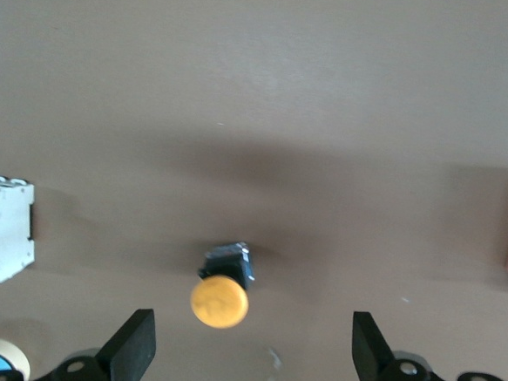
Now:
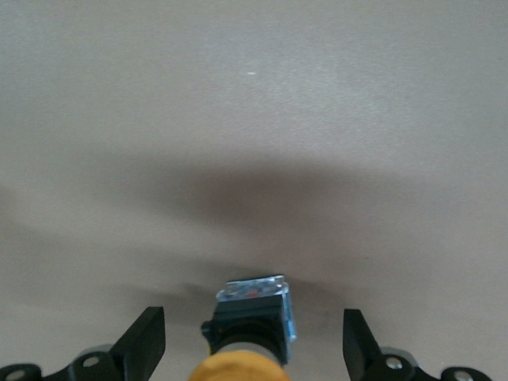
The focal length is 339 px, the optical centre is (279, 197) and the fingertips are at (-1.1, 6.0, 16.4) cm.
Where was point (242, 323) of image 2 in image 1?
[220, 268]
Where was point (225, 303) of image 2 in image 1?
[210, 259]
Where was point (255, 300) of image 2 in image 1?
[228, 256]
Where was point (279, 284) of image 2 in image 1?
[243, 248]
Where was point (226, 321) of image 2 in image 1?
[211, 268]
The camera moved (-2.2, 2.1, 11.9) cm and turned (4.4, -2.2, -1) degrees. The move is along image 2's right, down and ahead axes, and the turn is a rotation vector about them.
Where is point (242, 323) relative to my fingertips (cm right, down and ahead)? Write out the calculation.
In image 1: (220, 268)
Lens distortion: small
Without the rotation = (220, 268) rotated by (-4.4, 2.2, 1) degrees = (231, 294)
Parallax in y = 294 - 323 = -29 px
Pixels from centre = 294 - 197 = 97 px
Depth = (focal length * move down - pixels from centre * move ahead) / parallax = (339 * 2.1 - 97 * 11.9) / (-29) = (711.9 - 1154.3) / (-29) = -442.4 / (-29) = 15.3 cm
Right of the camera = (x - centre x) * depth / focal length = (242 - 279) * 15.3 / 339 = -1.7 cm
Down from the camera = (y - centre y) * depth / focal length = (323 - 197) * 15.3 / 339 = 5.7 cm
From the fingertips = (right, down, depth) - fingertips = (-1.7, 5.7, 15.3) - (-1.1, 6.0, 16.4) = (-0.6, -0.3, -1.1) cm
If I closed now, would that point be between the fingertips? yes
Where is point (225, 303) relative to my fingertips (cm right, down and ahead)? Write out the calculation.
In image 1: (210, 259)
Lens distortion: small, but there's too little parallax to triangulate reliably
Estimated depth: about 15.8 cm
Right of the camera = (x - centre x) * depth / focal length = (225 - 279) * 15.8 / 339 = -2.5 cm
Down from the camera = (y - centre y) * depth / focal length = (303 - 197) * 15.8 / 339 = 4.9 cm
From the fingertips = (right, down, depth) - fingertips = (-2.5, 4.9, 15.8) - (-1.1, 6.0, 16.4) = (-1.4, -1.1, -0.6) cm
If I closed now, would that point be between the fingertips? maybe
